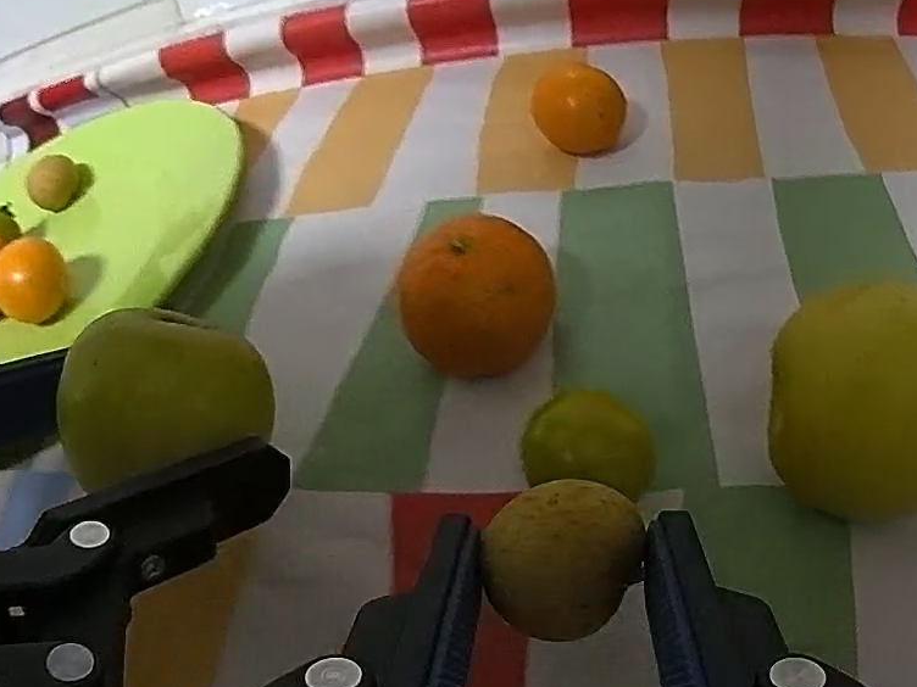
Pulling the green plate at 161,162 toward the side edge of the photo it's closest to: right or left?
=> left
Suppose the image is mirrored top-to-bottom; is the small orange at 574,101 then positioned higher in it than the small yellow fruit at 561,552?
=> no
